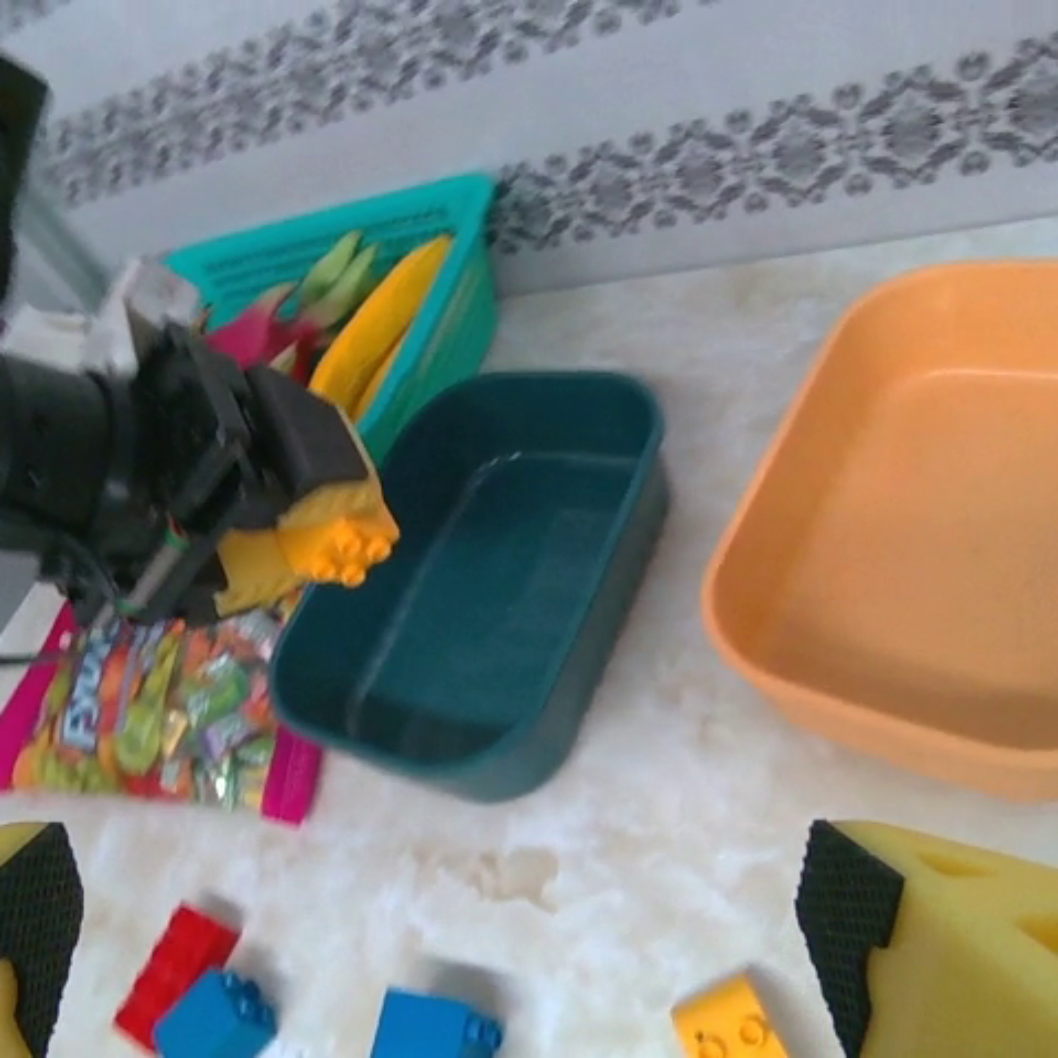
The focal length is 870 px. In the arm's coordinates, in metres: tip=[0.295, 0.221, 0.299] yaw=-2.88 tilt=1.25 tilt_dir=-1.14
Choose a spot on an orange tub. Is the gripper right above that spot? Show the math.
Orange tub: pixel (933, 519)
Spot straight below the gripper: below the picture
Gap right in the picture ≈ 0.124 m
Gap up in the picture ≈ 0.248 m
Picture right, in the arm's axes = (cos(yaw), sin(yaw)) = (cos(-2.88), sin(-2.88)) = (-0.966, -0.259)
Picture up, in the arm's axes = (-sin(yaw), cos(yaw)) = (0.259, -0.966)
Move = gap right × picture right + gap up × picture up = 0.124 × (-0.966, -0.259) + 0.248 × (0.259, -0.966) = (-0.056, -0.272) m
Target = tip + move = (0.295, 0.221) + (-0.056, -0.272) = (0.239, -0.051) m
Length of the move = √((-0.056)² + (-0.272)²) = 0.278 m
Lined up (within 0.02 m)? 0.278 ≥ 0.02, so no
